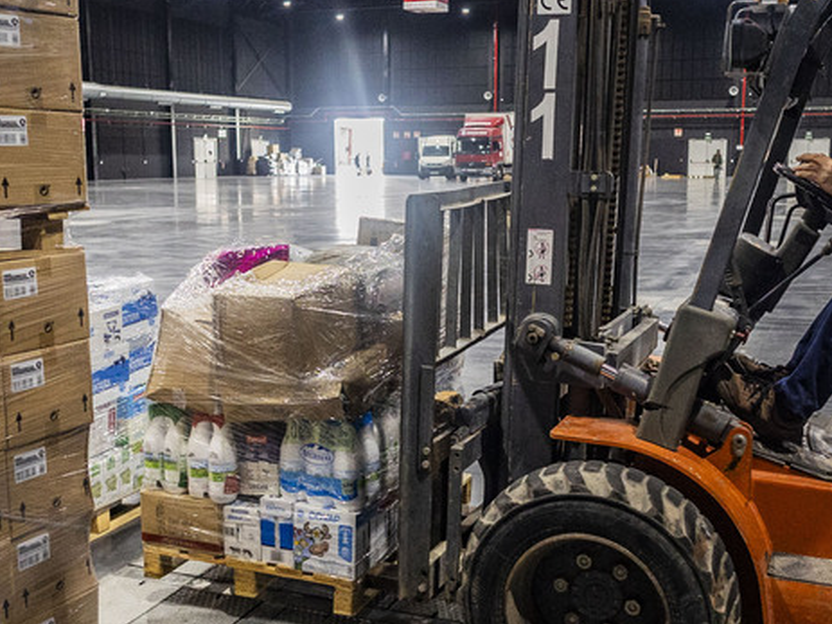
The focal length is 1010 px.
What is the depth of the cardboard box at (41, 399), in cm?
319.5
